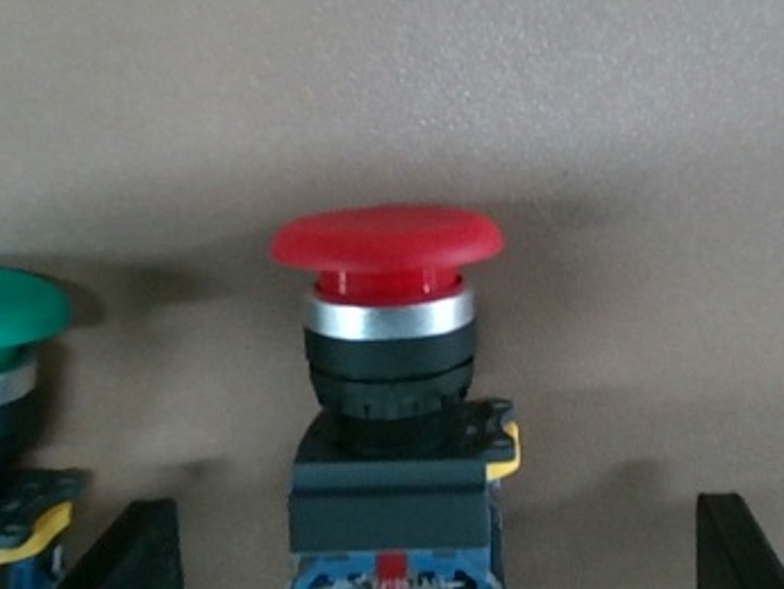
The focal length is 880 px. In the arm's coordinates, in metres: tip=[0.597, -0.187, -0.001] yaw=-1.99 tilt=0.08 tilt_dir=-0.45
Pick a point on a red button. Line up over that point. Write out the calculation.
Red button: at (387, 442)
Going straight down, the gripper lands at: (438, 512)
Error right in the picture: about -0.008 m
Error up in the picture: about 0.016 m
Picture right, in the arm's axes = (cos(yaw), sin(yaw)) = (cos(-1.99), sin(-1.99)) = (-0.407, -0.913)
Picture up, in the arm's axes = (-sin(yaw), cos(yaw)) = (0.913, -0.407)
Move = error right * picture right + error up * picture up = -0.008 * (-0.407, -0.913) + 0.016 * (0.913, -0.407) = (0.018, 0.001) m
New position = tip + move = (0.597, -0.187) + (0.018, 0.001) = (0.615, -0.186) m
Length of the move = sqrt(0.018^2 + 0.001^2) = 0.018 m
Lined up before moving (within 0.02 m)? 0.018 < 0.02, so yes
